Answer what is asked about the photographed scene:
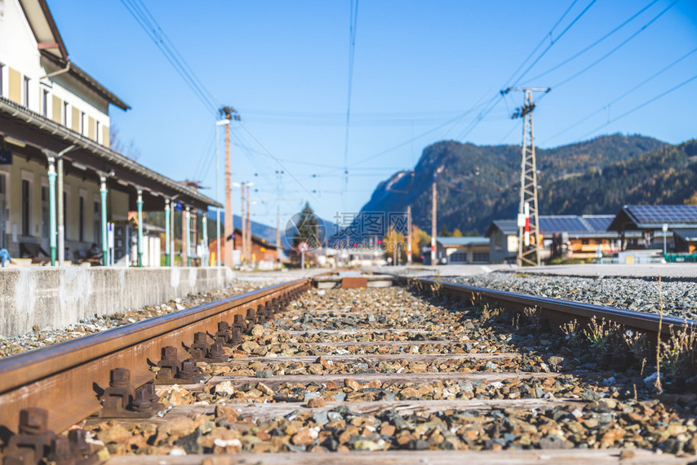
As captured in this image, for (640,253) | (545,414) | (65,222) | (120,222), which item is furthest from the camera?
(640,253)

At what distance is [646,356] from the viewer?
11.7ft

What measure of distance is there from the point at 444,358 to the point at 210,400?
2000 millimetres

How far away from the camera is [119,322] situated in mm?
8140

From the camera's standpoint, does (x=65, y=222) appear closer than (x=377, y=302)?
No

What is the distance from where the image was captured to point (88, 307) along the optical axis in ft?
27.6

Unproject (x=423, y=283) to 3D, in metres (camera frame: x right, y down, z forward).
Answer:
(1.74, 1.18, 13.23)

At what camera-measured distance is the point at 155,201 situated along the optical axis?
2595 cm

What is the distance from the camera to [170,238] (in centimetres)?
2194

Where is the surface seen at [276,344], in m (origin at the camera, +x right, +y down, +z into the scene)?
(-0.63, 0.99, 5.04)

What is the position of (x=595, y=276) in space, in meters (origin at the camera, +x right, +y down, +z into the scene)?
(6.48, 1.15, 15.07)

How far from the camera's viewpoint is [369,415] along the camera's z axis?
2.69 meters

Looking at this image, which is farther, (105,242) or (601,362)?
(105,242)

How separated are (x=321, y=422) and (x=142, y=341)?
4.79 ft

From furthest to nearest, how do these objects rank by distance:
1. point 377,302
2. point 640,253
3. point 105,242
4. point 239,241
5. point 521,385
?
point 239,241 > point 640,253 > point 105,242 > point 377,302 > point 521,385

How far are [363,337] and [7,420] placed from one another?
399 centimetres

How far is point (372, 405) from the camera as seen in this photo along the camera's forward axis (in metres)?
2.87

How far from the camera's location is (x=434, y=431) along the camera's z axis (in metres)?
2.38

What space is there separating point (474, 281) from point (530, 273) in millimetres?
4905

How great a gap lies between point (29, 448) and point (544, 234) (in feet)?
205

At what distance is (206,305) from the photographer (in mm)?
5699

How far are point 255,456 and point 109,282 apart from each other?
26.2 ft
